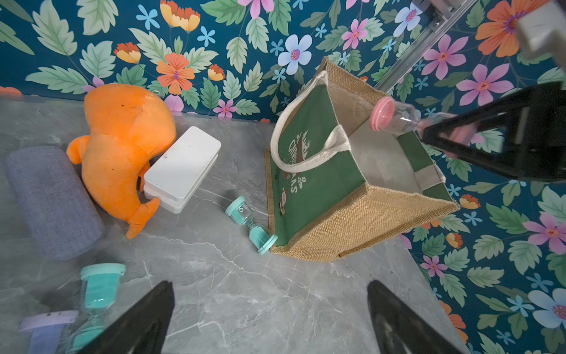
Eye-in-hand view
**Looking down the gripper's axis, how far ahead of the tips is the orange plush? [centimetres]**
21.0 cm

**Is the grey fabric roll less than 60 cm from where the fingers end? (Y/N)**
Y

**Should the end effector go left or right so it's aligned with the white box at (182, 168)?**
Left

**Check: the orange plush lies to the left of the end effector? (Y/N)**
Y

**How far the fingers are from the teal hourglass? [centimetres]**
27.6 cm

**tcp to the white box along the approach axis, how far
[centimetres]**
23.3 cm

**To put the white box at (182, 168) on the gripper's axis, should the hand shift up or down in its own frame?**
Down

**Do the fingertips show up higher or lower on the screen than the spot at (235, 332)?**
Higher

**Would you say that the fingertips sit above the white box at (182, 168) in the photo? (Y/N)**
N

